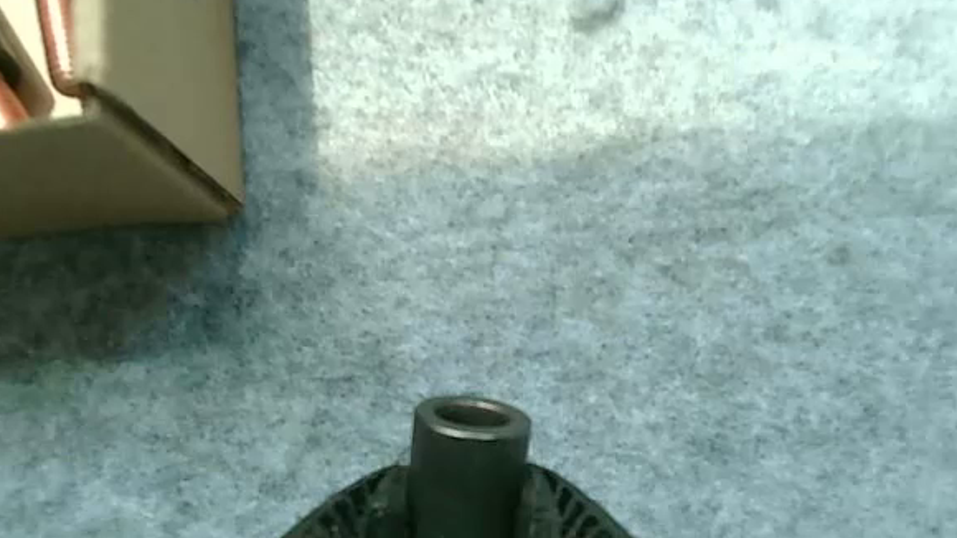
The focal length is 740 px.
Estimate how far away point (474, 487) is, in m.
0.113
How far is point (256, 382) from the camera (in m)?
0.150
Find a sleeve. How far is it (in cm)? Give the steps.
Position in the image: (461, 535)
Edge pixels: (407, 513), (517, 525)
Apparent size = sqrt((517 - 407)^2 + (525 - 513)^2) = 111 px
True size ≈ 1.8 cm
Distance from the camera = focal length * true size / apparent size = 740 * 1.8 / 111 = 12.0 cm
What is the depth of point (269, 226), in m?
0.154
